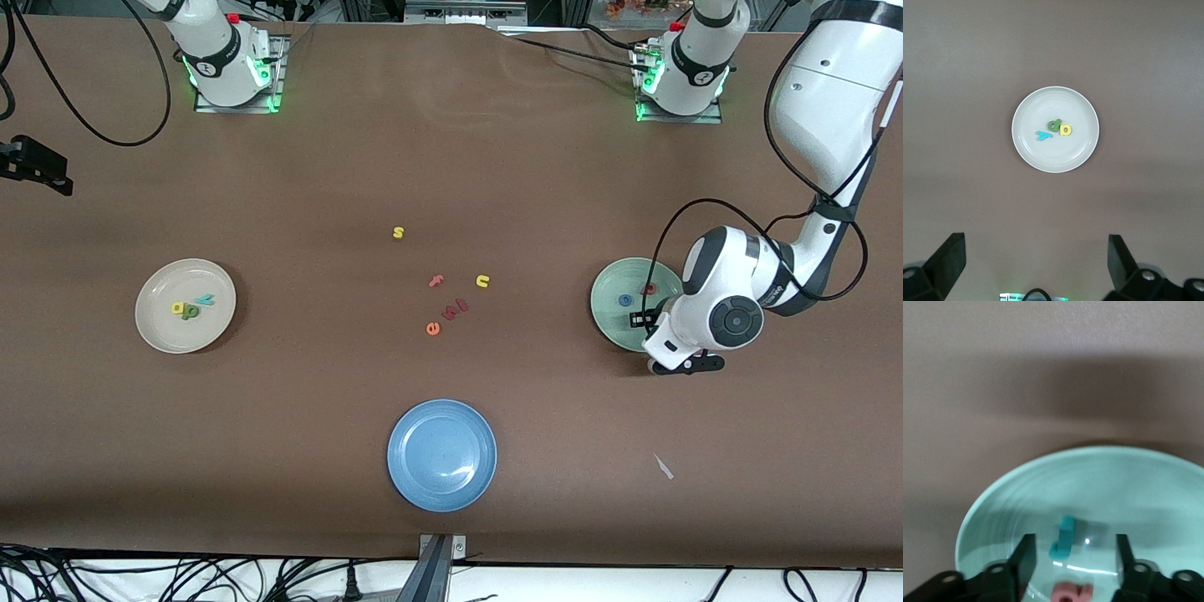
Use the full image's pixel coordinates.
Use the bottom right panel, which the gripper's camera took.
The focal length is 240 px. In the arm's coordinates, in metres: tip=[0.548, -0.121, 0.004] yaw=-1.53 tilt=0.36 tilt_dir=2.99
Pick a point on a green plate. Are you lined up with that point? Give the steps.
Green plate: pixel (1171, 502)
Spot straight below the gripper: (1075, 545)
Error right in the image ≈ 0.061 m
Error up in the image ≈ 0.033 m
Image right, in the arm's axes = (cos(yaw), sin(yaw)) = (cos(-1.53), sin(-1.53)) = (0.041, -0.999)
Image up, in the arm's axes = (-sin(yaw), cos(yaw)) = (0.999, 0.041)
Move = error right × image right + error up × image up = 0.061 × (0.041, -0.999) + 0.033 × (0.999, 0.041) = (0.035, -0.060) m
Target = tip + move = (0.548, -0.121) + (0.035, -0.060) = (0.583, -0.181) m
Distance to move = √(0.035² + (-0.060)²) = 0.069 m
Lined up (within 0.02 m)? 0.069 ≥ 0.02, so no
